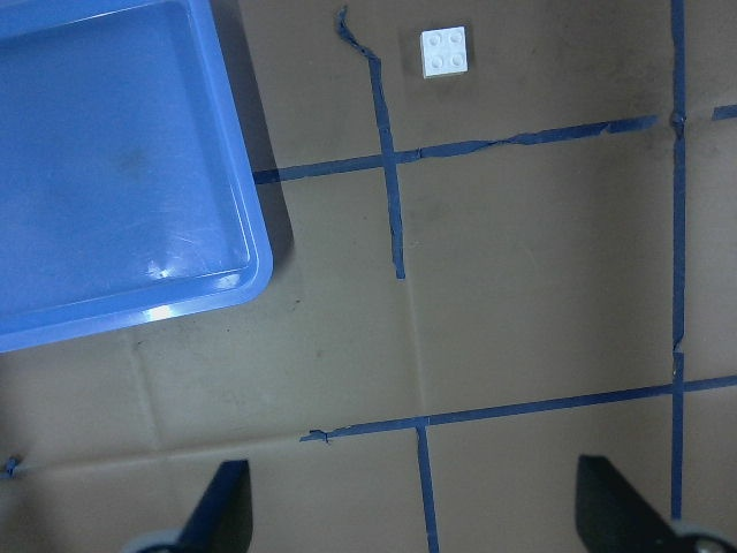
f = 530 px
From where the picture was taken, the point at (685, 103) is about 42.9 centimeters away.
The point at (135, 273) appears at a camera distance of 45.9 centimeters.
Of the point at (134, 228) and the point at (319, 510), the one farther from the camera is the point at (319, 510).
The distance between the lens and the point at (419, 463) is 50.6 centimeters.
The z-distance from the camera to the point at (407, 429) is 49.7 centimeters.
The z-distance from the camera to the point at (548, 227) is 45.3 centimeters.
